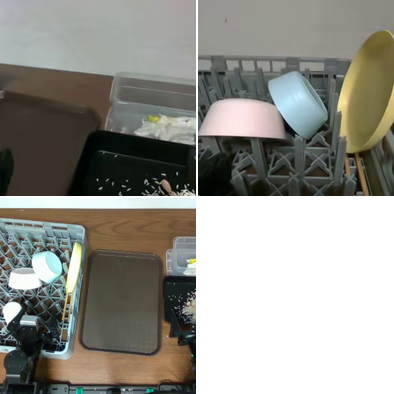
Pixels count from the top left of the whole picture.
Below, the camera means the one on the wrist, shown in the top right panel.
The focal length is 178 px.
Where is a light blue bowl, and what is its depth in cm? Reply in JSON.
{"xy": [299, 103], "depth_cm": 24.7}
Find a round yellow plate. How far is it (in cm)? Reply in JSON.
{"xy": [375, 93], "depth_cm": 26.9}
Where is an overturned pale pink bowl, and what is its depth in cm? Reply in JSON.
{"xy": [242, 118], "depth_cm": 21.1}
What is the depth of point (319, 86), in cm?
46.6
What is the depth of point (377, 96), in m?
0.261
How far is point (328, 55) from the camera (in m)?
0.594
